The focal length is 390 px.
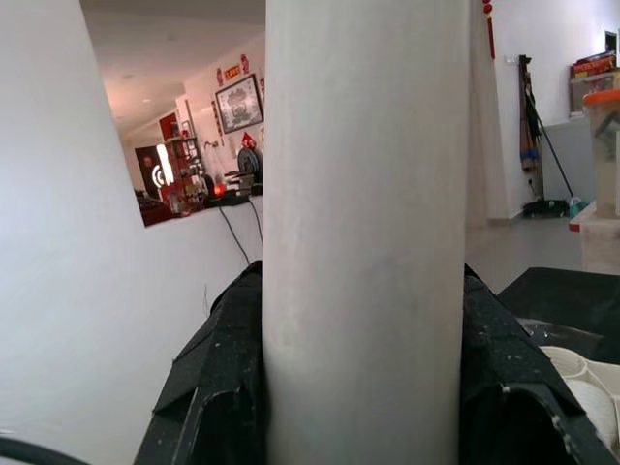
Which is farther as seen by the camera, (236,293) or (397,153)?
(236,293)

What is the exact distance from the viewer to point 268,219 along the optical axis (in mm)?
65

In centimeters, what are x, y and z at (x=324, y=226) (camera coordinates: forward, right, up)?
(5.8, 0.2, 0.0)

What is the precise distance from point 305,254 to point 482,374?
0.033 metres

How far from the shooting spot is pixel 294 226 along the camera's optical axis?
6.1 cm

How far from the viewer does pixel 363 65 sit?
56mm

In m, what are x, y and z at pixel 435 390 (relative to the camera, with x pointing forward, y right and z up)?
(0.061, 0.019, -0.026)

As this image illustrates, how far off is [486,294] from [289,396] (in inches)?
1.67

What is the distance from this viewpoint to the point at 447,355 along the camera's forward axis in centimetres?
6.2

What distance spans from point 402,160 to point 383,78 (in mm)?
12

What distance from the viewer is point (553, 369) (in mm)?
61

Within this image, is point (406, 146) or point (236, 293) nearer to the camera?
point (406, 146)

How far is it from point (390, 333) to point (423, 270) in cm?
1.1

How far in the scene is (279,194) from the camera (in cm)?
6.2

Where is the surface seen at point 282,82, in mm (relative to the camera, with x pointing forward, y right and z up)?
(62, -5, 23)

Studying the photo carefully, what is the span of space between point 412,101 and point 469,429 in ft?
0.171

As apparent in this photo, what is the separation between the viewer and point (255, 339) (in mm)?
66

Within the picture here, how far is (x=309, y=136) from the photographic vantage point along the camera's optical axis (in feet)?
0.192

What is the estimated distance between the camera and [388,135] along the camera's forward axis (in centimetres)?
5.6
